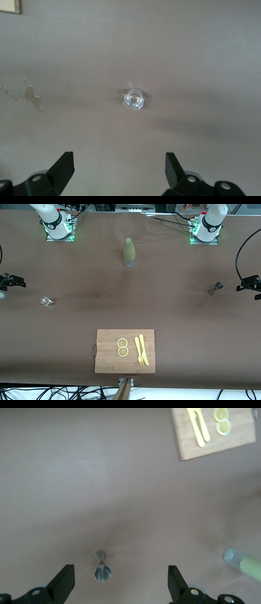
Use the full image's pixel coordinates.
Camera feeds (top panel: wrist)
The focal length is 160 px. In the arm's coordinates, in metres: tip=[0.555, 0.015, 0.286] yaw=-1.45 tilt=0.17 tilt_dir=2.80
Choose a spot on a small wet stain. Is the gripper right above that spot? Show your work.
Small wet stain: pixel (32, 96)
Where the gripper would land: (134, 93)
Error right in the image: about -0.308 m
Error up in the image: about -0.015 m
Image right, in the arm's axes = (cos(yaw), sin(yaw)) = (cos(-1.45), sin(-1.45)) = (0.121, -0.993)
Image up, in the arm's axes = (-sin(yaw), cos(yaw)) = (0.993, 0.121)
Move = error right * image right + error up * image up = -0.308 * (0.121, -0.993) + (-0.015) * (0.993, 0.121) = (-0.052, 0.304) m
Goal = tip + move = (0.555, 0.015) + (-0.052, 0.304) = (0.503, 0.319) m
Distance to move = sqrt((-0.052)^2 + 0.304^2) = 0.308 m
Lined up (within 0.02 m)? 0.308 >= 0.02, so no
